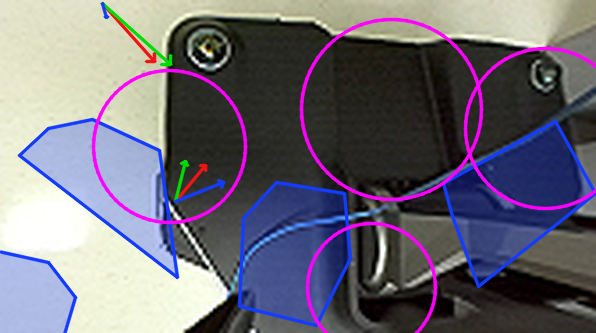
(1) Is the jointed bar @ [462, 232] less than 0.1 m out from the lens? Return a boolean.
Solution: false
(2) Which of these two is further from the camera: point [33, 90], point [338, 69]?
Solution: point [33, 90]
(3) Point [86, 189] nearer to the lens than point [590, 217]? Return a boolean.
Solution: false
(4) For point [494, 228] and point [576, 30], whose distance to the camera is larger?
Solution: point [576, 30]
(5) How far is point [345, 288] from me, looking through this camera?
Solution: 0.374 m
